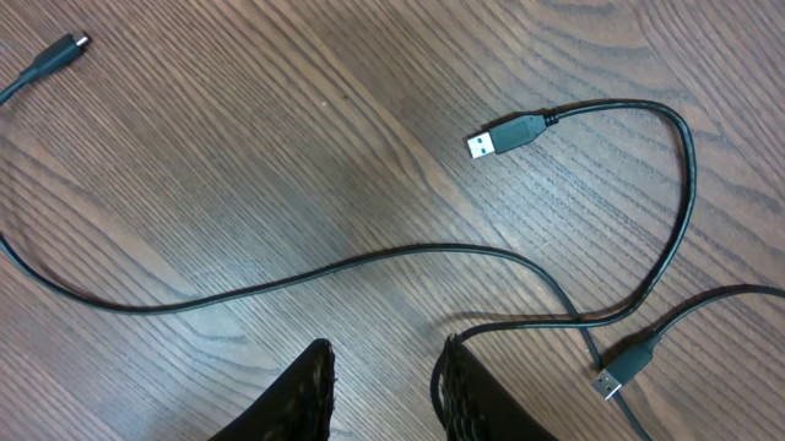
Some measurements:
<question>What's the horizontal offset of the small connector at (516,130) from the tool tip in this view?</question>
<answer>That's 6.7cm right.</answer>
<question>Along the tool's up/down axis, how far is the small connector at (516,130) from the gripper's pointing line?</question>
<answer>Approximately 2.2cm up.</answer>
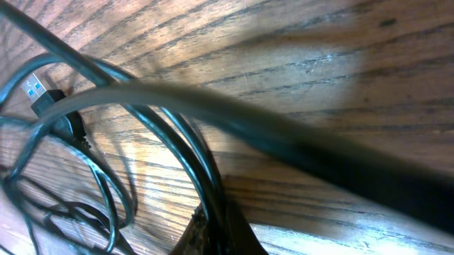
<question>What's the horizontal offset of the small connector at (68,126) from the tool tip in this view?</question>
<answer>That's 8.2cm left.</answer>
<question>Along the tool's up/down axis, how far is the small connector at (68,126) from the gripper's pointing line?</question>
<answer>Approximately 2.1cm up.</answer>
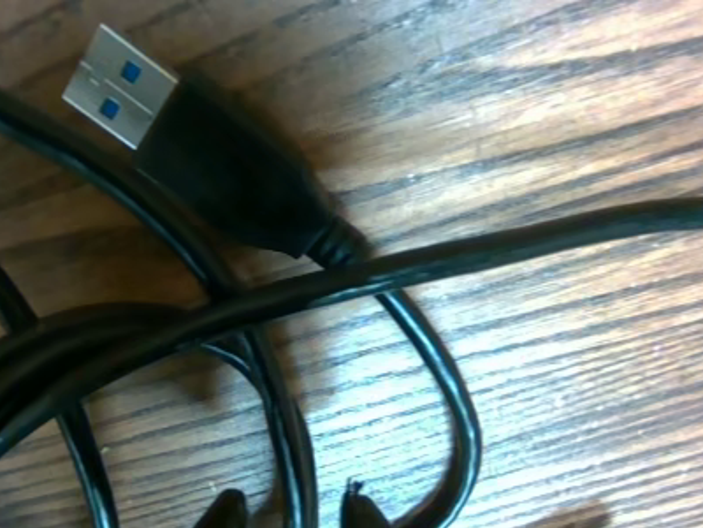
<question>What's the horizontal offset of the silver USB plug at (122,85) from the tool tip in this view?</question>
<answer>That's 2.5cm left.</answer>
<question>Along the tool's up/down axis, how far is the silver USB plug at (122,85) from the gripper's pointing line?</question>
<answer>Approximately 6.6cm up.</answer>
